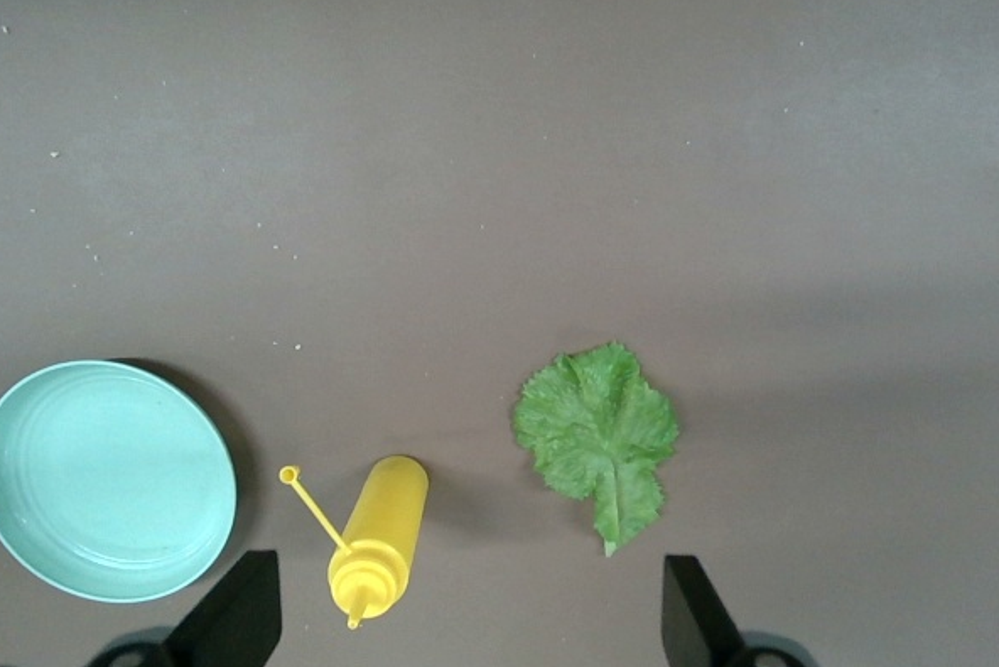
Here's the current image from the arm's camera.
Distance the end effector must still advance to draw level with the leaf, in centimeters? Number only. Answer: 33.1
The leaf sits on which side of the fingers, left or right? Answer: right
How far ahead of the fingertips is the yellow squeeze bottle, measured along the gripper's pointing direction, in centimeters? Number only. Answer: 21.1
Identify whether the yellow squeeze bottle is left or right of the gripper in the image. Answer: left
